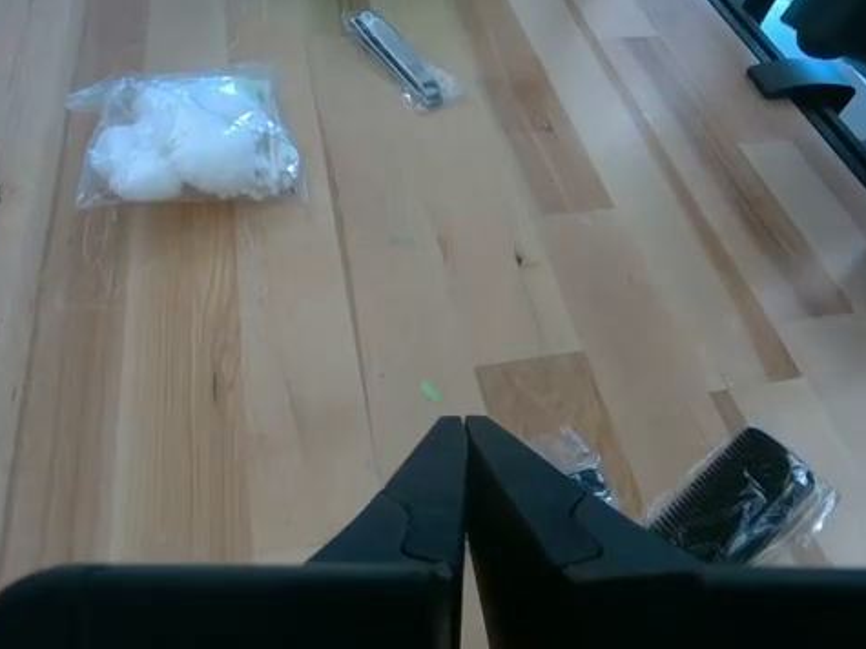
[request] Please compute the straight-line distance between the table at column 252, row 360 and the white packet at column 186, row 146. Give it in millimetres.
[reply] 95 mm
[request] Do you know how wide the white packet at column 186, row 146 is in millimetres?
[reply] 85 mm
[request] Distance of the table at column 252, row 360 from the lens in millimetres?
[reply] 226 mm
